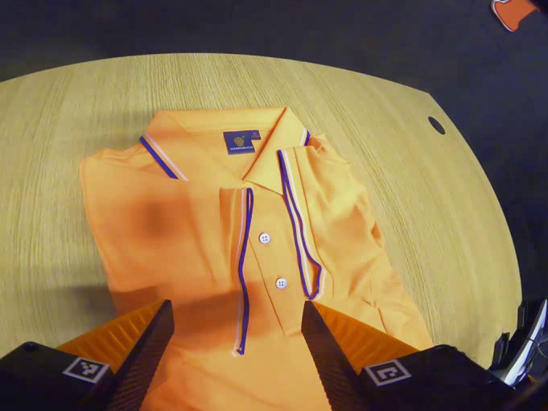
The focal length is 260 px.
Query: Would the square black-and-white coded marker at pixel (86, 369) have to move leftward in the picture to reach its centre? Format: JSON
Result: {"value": "no"}
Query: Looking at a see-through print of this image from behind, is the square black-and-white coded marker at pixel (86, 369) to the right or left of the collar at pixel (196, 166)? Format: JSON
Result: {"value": "right"}
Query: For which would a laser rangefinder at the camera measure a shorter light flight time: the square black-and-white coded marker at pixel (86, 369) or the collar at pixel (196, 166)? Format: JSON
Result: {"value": "the square black-and-white coded marker"}
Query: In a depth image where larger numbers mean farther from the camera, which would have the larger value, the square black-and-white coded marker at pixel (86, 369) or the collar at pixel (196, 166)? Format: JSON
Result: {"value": "the collar"}
